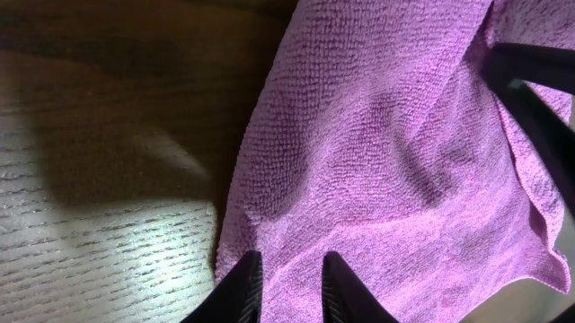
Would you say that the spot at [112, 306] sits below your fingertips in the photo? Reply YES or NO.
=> YES.
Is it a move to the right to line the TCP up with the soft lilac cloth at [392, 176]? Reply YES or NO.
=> YES.
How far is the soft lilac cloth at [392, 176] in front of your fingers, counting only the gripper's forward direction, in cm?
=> 4.4 centimetres forward.
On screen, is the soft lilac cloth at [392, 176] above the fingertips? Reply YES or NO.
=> YES.
